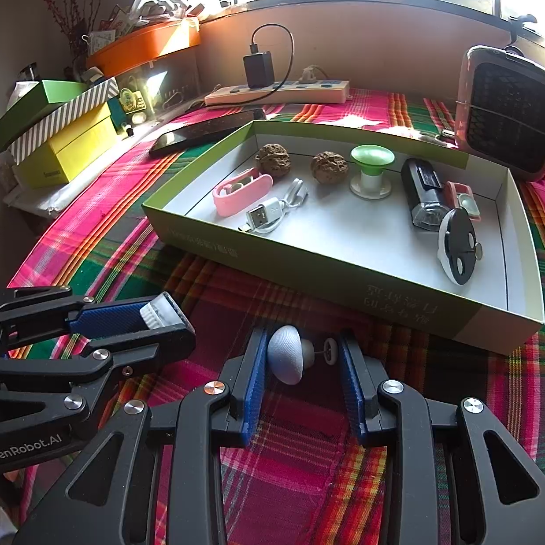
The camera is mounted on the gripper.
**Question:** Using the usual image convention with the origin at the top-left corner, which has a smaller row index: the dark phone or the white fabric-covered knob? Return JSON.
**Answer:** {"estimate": "the dark phone"}

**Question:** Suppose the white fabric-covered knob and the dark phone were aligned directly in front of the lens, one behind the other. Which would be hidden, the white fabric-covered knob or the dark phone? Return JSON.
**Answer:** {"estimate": "the dark phone"}

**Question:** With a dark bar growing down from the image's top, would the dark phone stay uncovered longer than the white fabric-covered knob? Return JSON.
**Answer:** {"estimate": "no"}

